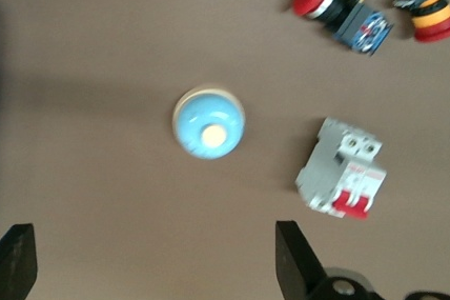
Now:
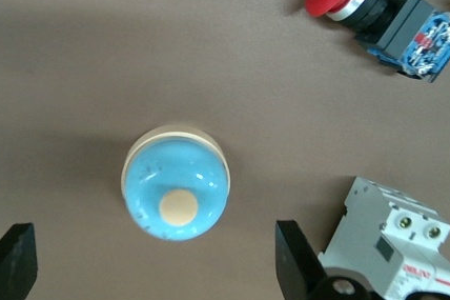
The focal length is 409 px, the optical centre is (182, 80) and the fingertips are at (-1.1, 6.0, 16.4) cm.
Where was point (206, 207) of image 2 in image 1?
[230, 137]
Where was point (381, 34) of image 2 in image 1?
[339, 25]
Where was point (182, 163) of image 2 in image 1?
[214, 110]
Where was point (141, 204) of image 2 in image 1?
[188, 136]
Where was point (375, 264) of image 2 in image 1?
[333, 168]
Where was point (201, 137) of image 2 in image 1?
[225, 93]
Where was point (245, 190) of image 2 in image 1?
[253, 127]
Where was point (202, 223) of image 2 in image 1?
[227, 146]
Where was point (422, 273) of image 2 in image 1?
[359, 169]
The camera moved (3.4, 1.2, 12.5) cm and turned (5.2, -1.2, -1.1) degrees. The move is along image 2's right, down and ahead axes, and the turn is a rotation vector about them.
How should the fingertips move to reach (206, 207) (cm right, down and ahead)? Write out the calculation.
In image 1: (230, 137)
Lens distortion: small
Without the rotation = (230, 137) rotated by (-5.2, 1.2, 1.1) degrees = (238, 177)
Shift in x = 238 − 206 = 32 px
Pixels from centre = 238 − 182 = 56 px
Depth = (focal length × move right − pixels from centre × move ahead) / shift = (409 × 3.4 − 56 × 12.5) / 32 = (1390.6 − 700) / 32 = 690.6 / 32 = 21.6 cm
Right of the camera = (x − centre x) × depth / focal length = (206 − 182) × 21.6 / 409 = 1.3 cm
Down from the camera = (y − centre y) × depth / focal length = (207 − 80) × 21.6 / 409 = 6.7 cm
From the fingertips = (right, down, depth) − fingertips = (1.3, 6.7, 21.6) − (-1.1, 6.0, 16.4) = (2.4, 0.7, 5.2) cm
Between the fingers? no
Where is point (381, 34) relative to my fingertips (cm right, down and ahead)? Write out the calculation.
In image 1: (339, 25)
Lens distortion: small
Without the rotation = (339, 25) rotated by (-5.2, 1.2, 1.1) degrees = (348, 65)
Shift in x = 348 − 381 = -33 px
Pixels from centre = 348 − 182 = 166 px
Depth = (focal length × move right − pixels from centre × move ahead) / shift = (409 × 3.4 − 166 × 12.5) / (-33) = (1390.6 − 2075) / (-33) = -684.4 / (-33) = 20.7 cm
Right of the camera = (x − centre x) × depth / focal length = (381 − 182) × 20.7 / 409 = 10.1 cm
Down from the camera = (y − centre y) × depth / focal length = (34 − 80) × 20.7 / 409 = -2.3 cm
From the fingertips = (right, down, depth) − fingertips = (10.1, -2.3, 20.7) − (-1.1, 6.0, 16.4) = (11.2, -8.3, 4.3) cm
Between the fingers? no
